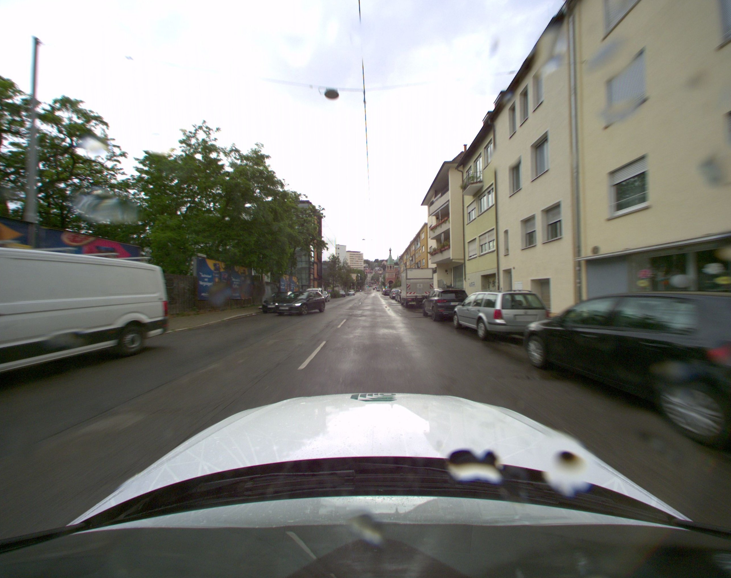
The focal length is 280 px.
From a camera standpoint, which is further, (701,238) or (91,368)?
(701,238)

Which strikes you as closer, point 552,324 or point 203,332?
point 552,324

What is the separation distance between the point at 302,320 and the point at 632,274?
1251 centimetres

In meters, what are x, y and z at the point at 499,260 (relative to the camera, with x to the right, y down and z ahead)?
(8.11, -1.69, 16.61)

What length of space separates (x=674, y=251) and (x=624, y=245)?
1.13 m

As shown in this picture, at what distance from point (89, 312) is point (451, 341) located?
8.44 meters

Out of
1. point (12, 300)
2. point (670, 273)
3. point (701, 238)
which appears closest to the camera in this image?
point (12, 300)

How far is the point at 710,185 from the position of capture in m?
6.35

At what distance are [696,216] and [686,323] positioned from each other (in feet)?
20.8

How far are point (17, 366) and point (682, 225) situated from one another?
14.3 m

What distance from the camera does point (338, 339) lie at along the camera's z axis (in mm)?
8537

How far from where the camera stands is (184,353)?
678 centimetres

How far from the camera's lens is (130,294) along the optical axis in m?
6.79

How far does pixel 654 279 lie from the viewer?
25.8ft

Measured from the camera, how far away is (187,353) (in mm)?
6815

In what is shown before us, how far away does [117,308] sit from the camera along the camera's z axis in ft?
20.9

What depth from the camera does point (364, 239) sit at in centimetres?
3896

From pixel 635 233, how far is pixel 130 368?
13452 millimetres

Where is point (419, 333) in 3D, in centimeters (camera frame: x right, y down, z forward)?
(186, 149, 945)

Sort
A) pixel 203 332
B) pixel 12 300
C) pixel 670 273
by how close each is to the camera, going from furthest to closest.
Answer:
pixel 203 332
pixel 670 273
pixel 12 300

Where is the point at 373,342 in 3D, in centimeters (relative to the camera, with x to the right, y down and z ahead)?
(25, 150, 793)

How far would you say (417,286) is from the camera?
21479mm

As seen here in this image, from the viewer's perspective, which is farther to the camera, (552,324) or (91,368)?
(91,368)
